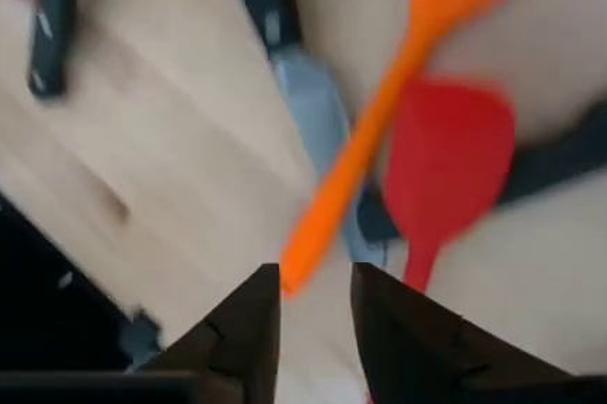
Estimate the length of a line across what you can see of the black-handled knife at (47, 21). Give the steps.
Actual size: about 2.1 cm
Edges: (33, 20), (75, 25)
Apparent size = sqrt((75 - 33)^2 + (25 - 20)^2) = 42 px
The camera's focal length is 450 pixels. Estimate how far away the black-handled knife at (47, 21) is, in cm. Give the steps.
Depth = focal length * actual size / apparent size = 450 * 2.1 / 42 = 22.5 cm
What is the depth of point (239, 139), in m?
0.230
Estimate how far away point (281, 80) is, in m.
0.182
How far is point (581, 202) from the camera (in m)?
0.165
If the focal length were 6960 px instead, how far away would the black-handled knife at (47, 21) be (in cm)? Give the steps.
Depth = focal length * actual size / apparent size = 6960 * 2.1 / 42 = 348.0 cm
